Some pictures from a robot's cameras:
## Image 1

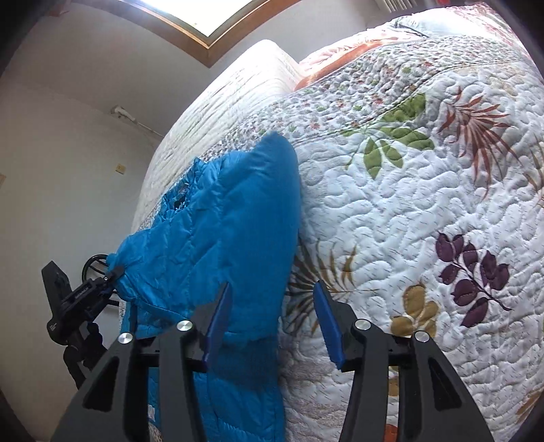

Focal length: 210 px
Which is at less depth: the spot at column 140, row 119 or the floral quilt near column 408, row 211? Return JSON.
{"result": "floral quilt near column 408, row 211"}
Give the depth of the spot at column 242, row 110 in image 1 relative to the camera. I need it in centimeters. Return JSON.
{"result_cm": 41}
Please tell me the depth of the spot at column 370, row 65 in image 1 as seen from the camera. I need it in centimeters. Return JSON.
{"result_cm": 23}
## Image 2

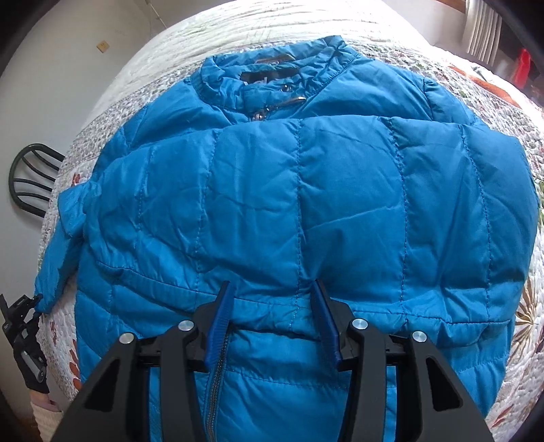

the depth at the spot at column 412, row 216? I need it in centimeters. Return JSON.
{"result_cm": 10}
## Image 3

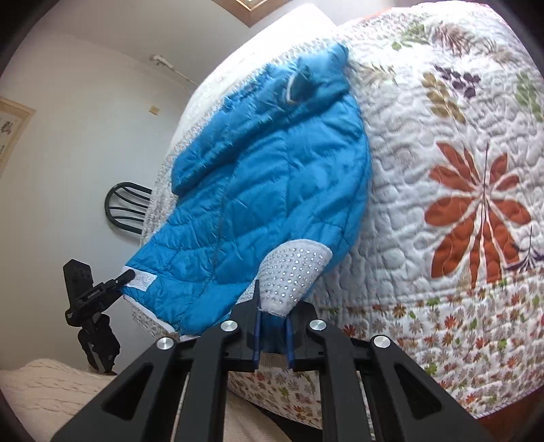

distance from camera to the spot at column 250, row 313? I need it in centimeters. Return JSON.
{"result_cm": 9}
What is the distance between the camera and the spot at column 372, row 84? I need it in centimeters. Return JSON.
{"result_cm": 21}
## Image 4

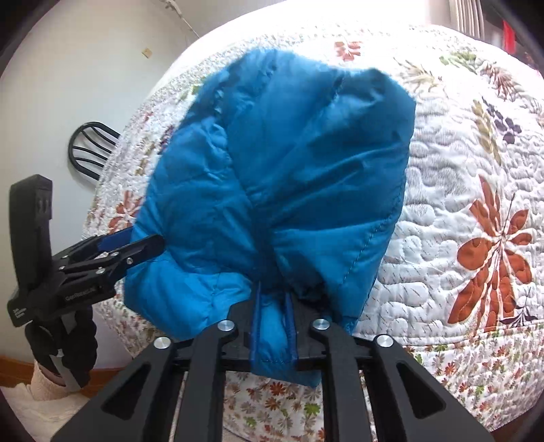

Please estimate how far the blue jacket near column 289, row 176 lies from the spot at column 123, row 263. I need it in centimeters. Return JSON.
{"result_cm": 13}
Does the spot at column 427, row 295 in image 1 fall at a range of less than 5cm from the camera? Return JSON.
{"result": false}
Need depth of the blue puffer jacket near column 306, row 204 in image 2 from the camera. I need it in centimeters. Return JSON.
{"result_cm": 11}
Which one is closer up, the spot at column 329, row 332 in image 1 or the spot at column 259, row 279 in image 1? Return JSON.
{"result": "spot at column 329, row 332 in image 1"}
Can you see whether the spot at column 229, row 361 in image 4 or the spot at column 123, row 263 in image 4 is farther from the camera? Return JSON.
{"result": "spot at column 123, row 263 in image 4"}
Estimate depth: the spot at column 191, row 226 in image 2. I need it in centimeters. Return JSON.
{"result_cm": 12}
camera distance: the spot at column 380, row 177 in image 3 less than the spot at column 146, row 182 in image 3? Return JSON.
{"result": true}
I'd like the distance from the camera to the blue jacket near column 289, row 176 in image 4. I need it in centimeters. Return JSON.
{"result_cm": 11}
